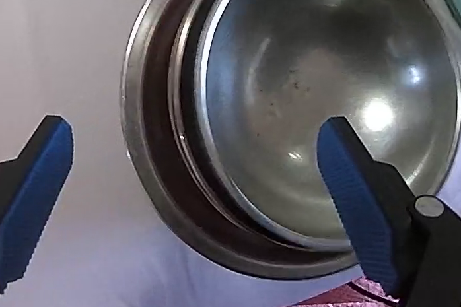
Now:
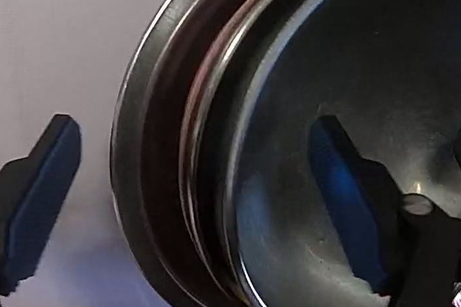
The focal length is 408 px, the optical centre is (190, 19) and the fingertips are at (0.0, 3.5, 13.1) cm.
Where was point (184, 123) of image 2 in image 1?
[169, 104]
